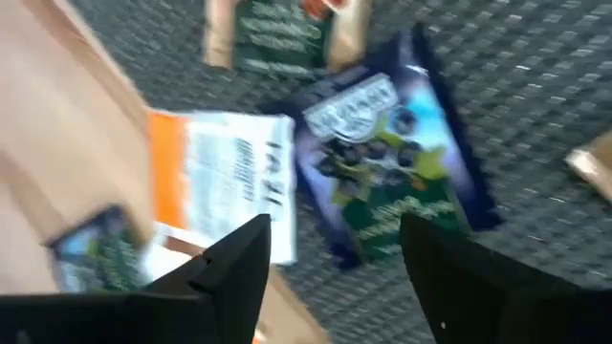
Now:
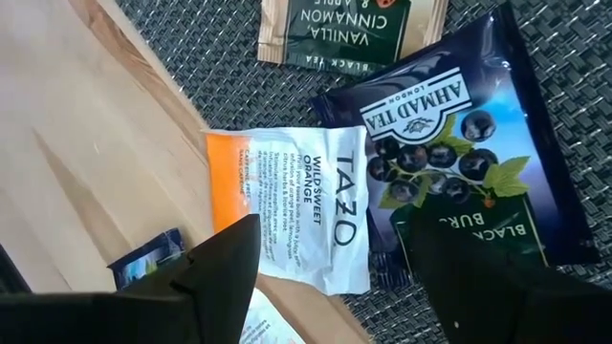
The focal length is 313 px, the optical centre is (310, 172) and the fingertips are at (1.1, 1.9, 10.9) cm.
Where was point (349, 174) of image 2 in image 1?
[278, 158]
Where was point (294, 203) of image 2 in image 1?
[228, 181]
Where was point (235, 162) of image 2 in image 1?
[177, 142]
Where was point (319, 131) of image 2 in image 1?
[253, 118]
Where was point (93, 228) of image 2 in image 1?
[29, 207]
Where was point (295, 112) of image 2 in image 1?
[237, 106]
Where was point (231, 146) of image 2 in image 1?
[174, 127]
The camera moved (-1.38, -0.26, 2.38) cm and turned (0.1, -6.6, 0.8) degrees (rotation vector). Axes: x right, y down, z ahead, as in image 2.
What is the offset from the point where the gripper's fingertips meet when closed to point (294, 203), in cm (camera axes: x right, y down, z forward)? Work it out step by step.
Same point in image 1: (228, 181)
Lens distortion: small
Without the rotation = (228, 181) rotated by (-0.1, 6.6, -0.8) degrees = (266, 182)
Disparity in x = 266 - 294 = -28 px
Pixels from centre = 266 - 310 = -44 px
Depth = (focal length × move right - pixels from centre × move ahead) / disparity = (313 × (-1.38) - (-44) × 2.38) / (-28) = (-431.94 - (-104.72)) / (-28) = -327.22 / (-28) = 11.7 cm
Right of the camera = (x - centre x) × depth / focal length = (294 - 310) × 11.7 / 313 = -0.6 cm
Down from the camera = (y - centre y) × depth / focal length = (203 - 172) × 11.7 / 313 = 1.2 cm
From the fingertips = (right, down, depth) - fingertips = (-0.6, 1.2, 11.7) - (1.1, 1.9, 10.9) = (-1.7, -0.7, 0.8) cm
Would closing now pinch that exact spot? maybe
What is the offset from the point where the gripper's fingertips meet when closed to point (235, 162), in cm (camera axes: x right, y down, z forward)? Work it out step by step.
Same point in image 1: (177, 142)
Lens distortion: too large to triangulate
Depth by eye ≈ 13.4 cm
Right of the camera = (x - centre x) × depth / focal length = (235 - 310) × 13.4 / 313 = -3.2 cm
Down from the camera = (y - centre y) × depth / focal length = (162 - 172) × 13.4 / 313 = -0.4 cm
From the fingertips = (right, down, depth) - fingertips = (-3.2, -0.4, 13.4) - (1.1, 1.9, 10.9) = (-4.3, -2.3, 2.5) cm
Would closing now pinch that exact spot? no
